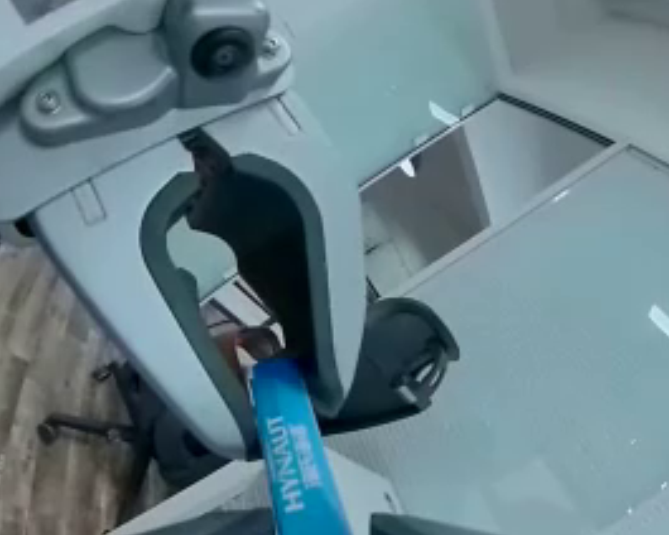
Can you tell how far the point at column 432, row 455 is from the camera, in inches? 42.8 in
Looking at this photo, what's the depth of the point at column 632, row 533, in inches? 27.7 in
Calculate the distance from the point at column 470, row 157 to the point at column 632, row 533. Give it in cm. 207.0 cm
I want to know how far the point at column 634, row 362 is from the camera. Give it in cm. 97.8 cm
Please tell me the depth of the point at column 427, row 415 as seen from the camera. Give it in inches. 46.3 in
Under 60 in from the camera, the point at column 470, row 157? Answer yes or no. no
